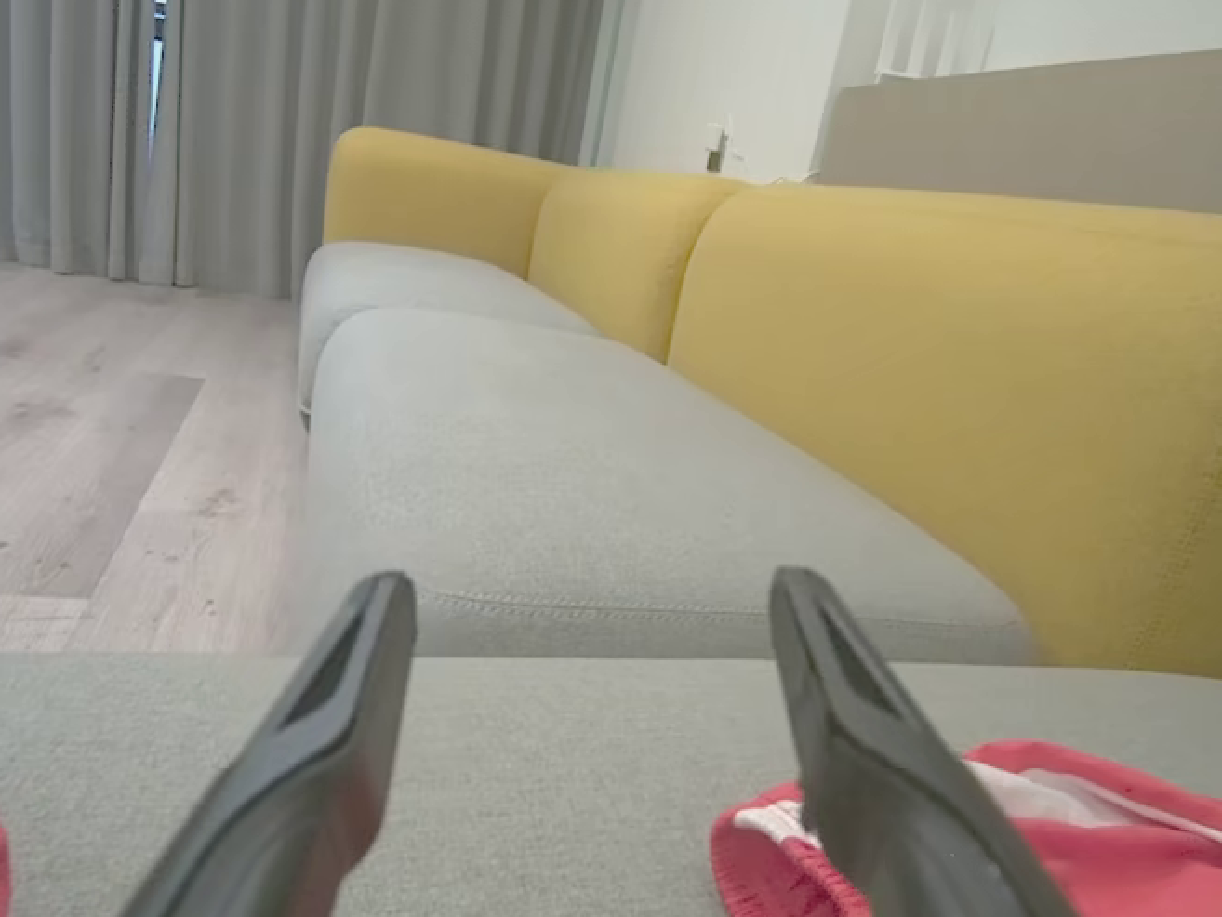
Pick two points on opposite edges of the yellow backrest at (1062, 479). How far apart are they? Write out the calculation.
Physical span ~ 41.2 cm
Edges: (1035, 635), (1110, 206)
Apparent span = sqrt((1110 - 1035)**2 + (635 - 206)**2) = 436 px
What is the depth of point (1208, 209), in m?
1.02
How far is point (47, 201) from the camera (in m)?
3.05
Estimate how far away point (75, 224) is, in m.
3.09
